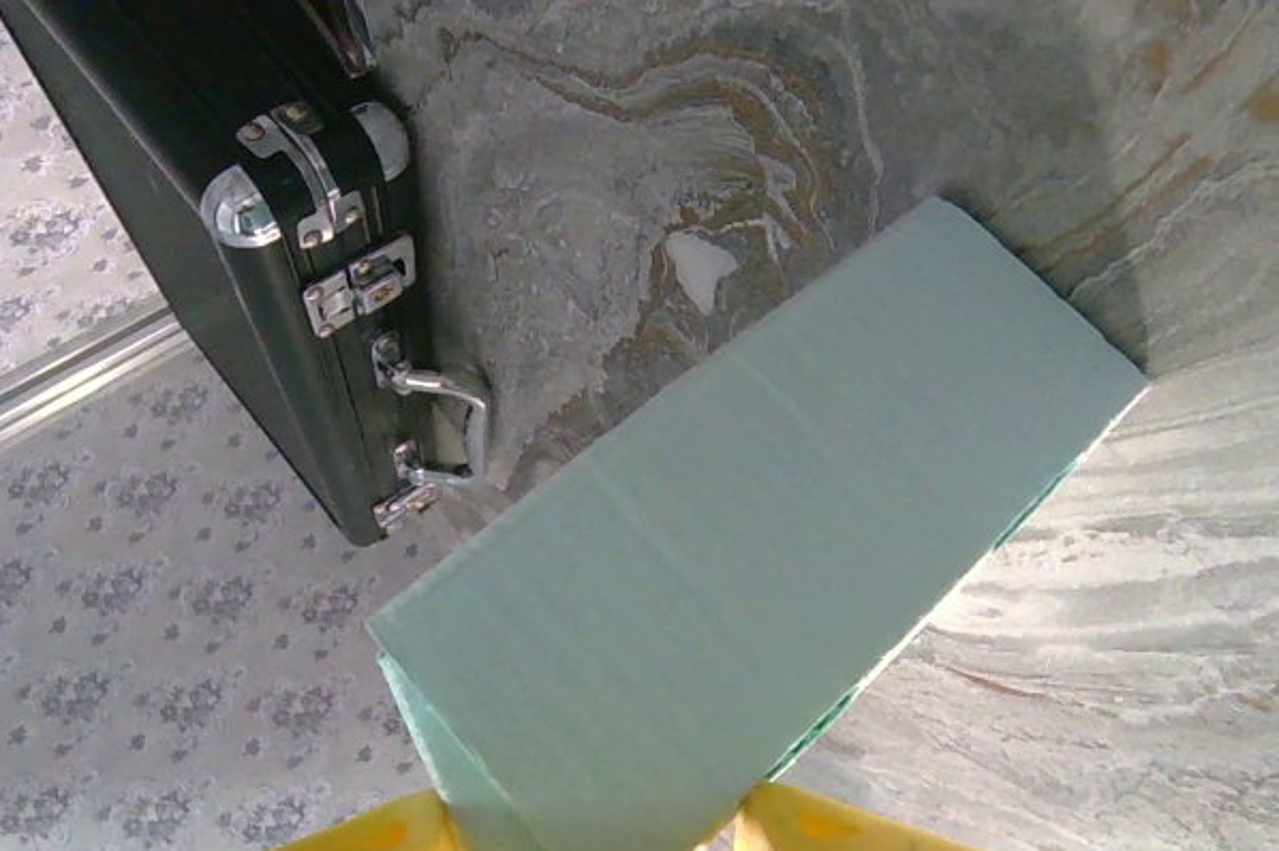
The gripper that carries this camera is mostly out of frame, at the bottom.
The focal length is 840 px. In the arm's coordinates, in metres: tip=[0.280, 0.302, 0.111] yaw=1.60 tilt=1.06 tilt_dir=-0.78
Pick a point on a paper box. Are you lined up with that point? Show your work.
Paper box: at (640, 642)
Where the gripper would land if lowered straight down: (1113, 396)
Offset right in the picture ≈ -0.012 m
Offset up in the picture ≈ 0.011 m (measured in the arm's xy plane; from this camera angle, the point appears below the landing spot)
Picture right, in the arm's axes = (cos(yaw), sin(yaw)) = (cos(1.60), sin(1.60)) = (-0.029, 1.000)
Picture up, in the arm's axes = (-sin(yaw), cos(yaw)) = (-1.000, -0.029)
Move = offset right * picture right + offset up * picture up = -0.012 * (-0.029, 1.000) + 0.011 * (-1.000, -0.029) = (-0.011, -0.012) m
Target = tip + move = (0.280, 0.302) + (-0.011, -0.012) = (0.269, 0.290) m
Distance to move = sqrt((-0.011)^2 + (-0.012)^2) = 0.016 m
Lined up (within 0.02 m)? 0.016 < 0.02, so yes
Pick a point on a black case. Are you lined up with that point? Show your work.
Black case: at (240, 133)
Where the gripper would land if lowered straight down: (1113, 396)
Offset right in the picture ≈ -0.208 m
Offset up in the picture ≈ -0.052 m (measured in the arm's xy plane; from this camera angle, the point appears above the landing spot)
Picture right, in the arm's axes = (cos(yaw), sin(yaw)) = (cos(1.60), sin(1.60)) = (-0.029, 1.000)
Picture up, in the arm's axes = (-sin(yaw), cos(yaw)) = (-1.000, -0.029)
Move = offset right * picture right + offset up * picture up = -0.208 * (-0.029, 1.000) + (-0.052) * (-1.000, -0.029) = (0.058, -0.206) m
Target = tip + move = (0.280, 0.302) + (0.058, -0.206) = (0.338, 0.096) m
Distance to move = sqrt(0.058^2 + (-0.206)^2) = 0.214 m
Lined up (within 0.02 m)? 0.214 >= 0.02, so no
